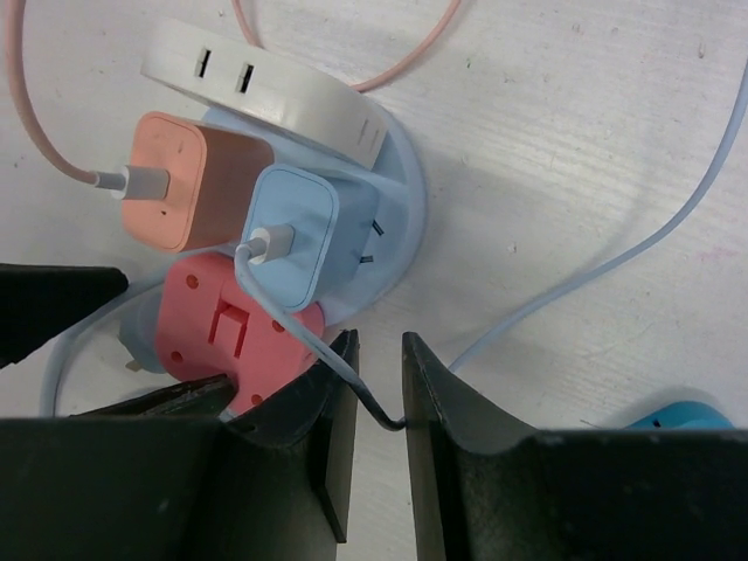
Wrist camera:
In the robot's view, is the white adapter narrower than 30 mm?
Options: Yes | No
Yes
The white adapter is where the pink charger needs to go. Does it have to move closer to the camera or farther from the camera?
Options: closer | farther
closer
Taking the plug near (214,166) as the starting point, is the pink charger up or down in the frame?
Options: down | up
down
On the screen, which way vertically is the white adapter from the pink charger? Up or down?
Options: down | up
up
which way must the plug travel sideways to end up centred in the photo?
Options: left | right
right
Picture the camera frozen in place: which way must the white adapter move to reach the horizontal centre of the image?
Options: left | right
right
